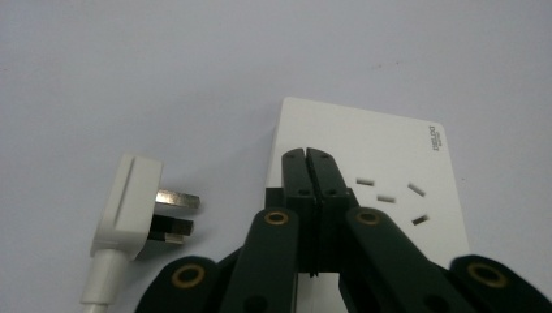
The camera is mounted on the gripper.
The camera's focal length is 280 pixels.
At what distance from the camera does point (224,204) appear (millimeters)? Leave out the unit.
139

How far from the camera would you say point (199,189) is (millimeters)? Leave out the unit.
141

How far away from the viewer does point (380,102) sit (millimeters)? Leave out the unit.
182

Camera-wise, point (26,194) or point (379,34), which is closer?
point (26,194)

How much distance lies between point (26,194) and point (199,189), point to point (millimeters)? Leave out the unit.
80

